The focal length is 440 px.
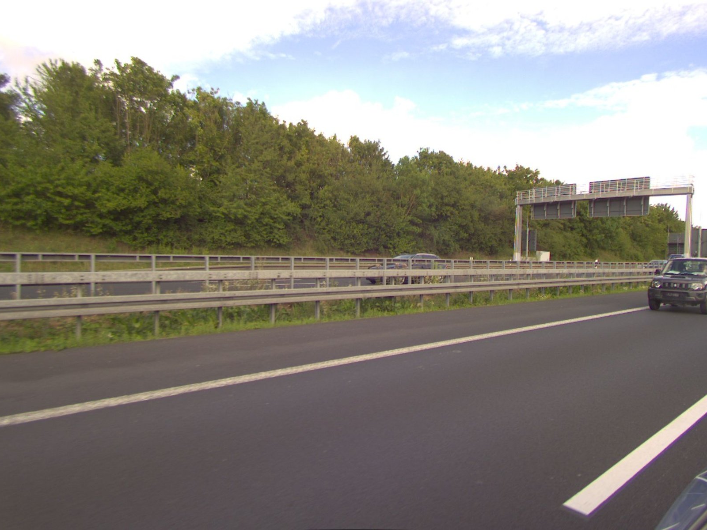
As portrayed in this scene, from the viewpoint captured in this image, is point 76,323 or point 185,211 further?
point 185,211

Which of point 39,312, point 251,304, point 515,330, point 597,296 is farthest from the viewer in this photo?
point 597,296

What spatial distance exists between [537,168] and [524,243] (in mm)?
18477

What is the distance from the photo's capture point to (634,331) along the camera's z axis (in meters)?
9.39

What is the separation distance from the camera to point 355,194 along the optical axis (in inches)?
1575

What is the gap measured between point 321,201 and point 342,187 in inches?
86.6

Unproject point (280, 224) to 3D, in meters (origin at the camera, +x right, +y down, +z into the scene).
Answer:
(-5.52, -2.96, 33.19)

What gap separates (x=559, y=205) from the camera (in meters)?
47.4

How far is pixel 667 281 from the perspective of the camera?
1375cm

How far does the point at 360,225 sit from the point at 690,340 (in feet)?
103

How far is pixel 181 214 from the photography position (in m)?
30.0

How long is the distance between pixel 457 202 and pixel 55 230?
37590 mm

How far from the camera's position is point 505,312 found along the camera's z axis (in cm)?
1243

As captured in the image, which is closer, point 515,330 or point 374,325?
point 515,330

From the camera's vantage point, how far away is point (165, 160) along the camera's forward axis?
2758 centimetres

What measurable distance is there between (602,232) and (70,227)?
247 feet

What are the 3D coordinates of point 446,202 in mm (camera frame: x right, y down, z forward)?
(9989, -6463, 46947)

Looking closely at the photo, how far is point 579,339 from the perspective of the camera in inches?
327

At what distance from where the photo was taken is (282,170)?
118 ft

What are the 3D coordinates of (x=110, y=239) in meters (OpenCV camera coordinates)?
(-14.93, -1.54, 27.11)

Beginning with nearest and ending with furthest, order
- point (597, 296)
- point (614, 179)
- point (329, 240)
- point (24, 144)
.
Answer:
point (597, 296) < point (24, 144) < point (329, 240) < point (614, 179)

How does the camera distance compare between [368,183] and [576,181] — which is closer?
[368,183]

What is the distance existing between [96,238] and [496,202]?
43.3 m
